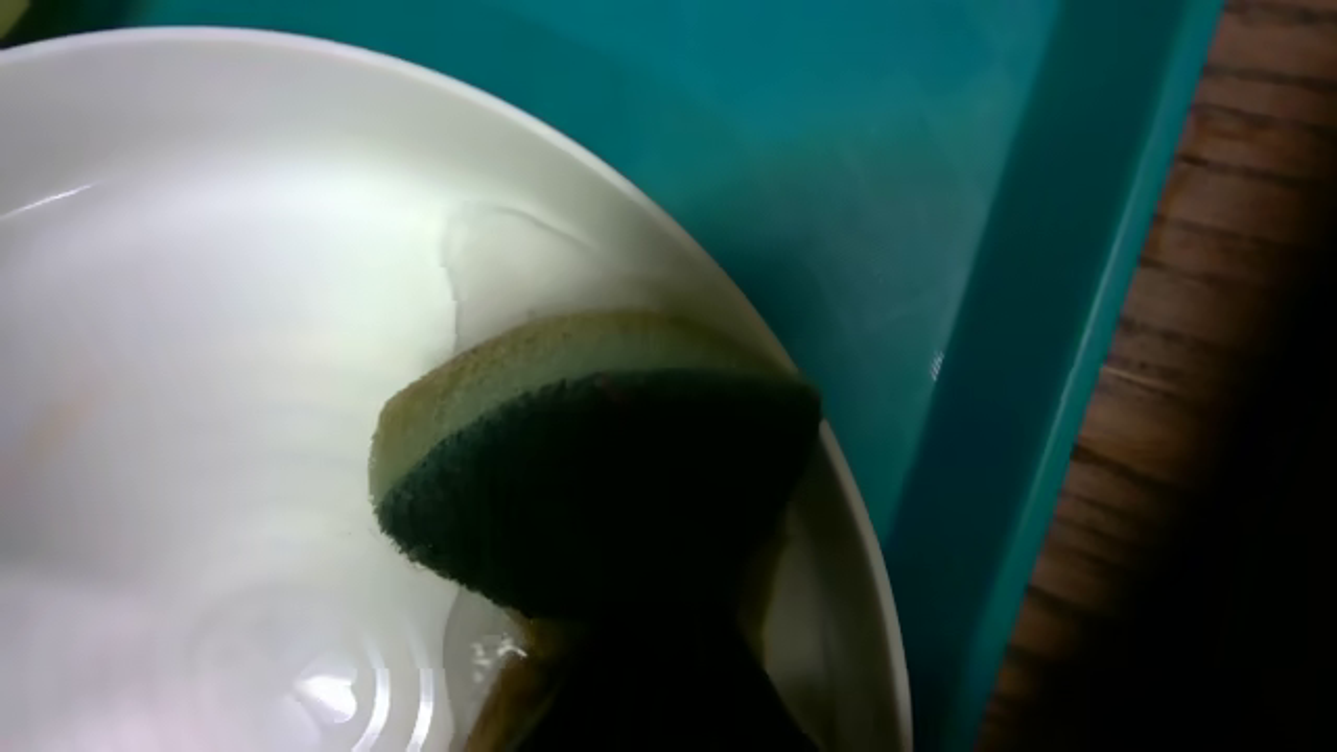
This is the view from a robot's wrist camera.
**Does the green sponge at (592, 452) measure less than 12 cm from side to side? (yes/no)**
yes

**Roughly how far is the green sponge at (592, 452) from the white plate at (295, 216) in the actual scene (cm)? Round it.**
6 cm

